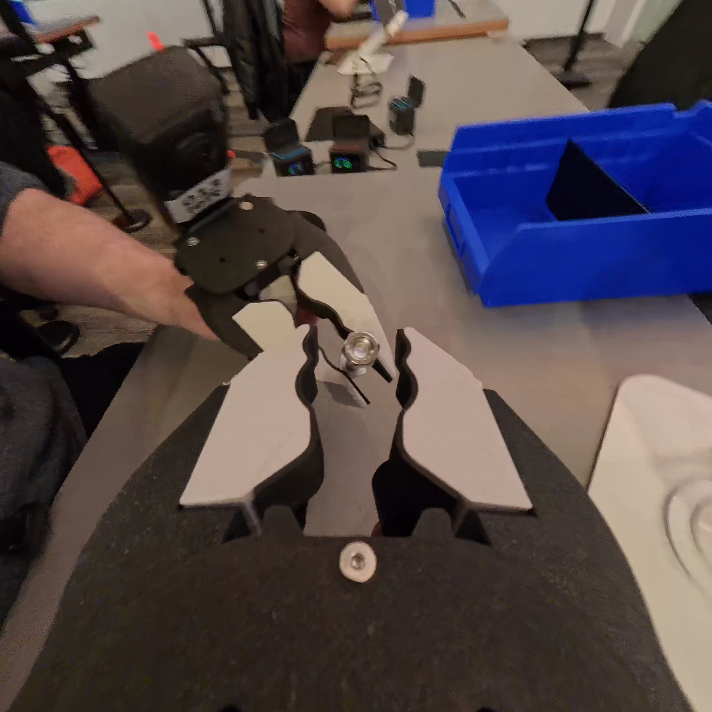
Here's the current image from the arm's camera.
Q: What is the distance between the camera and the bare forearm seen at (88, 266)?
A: 10.9 inches.
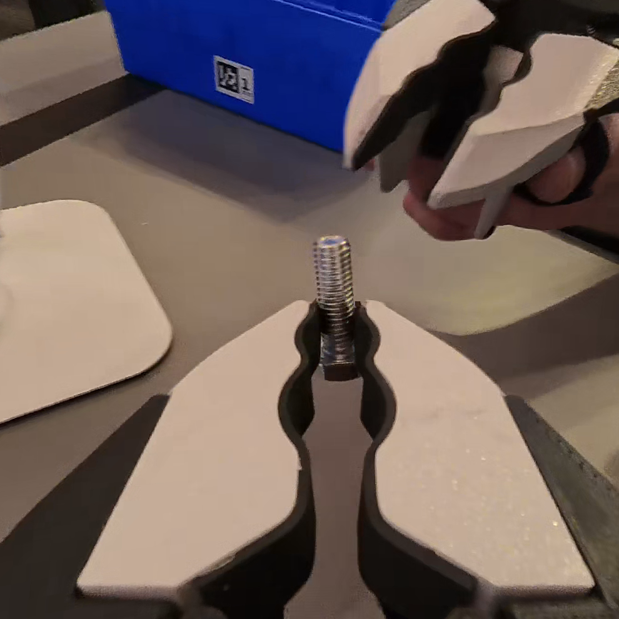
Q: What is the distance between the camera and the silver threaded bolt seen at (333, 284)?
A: 5.0 inches.
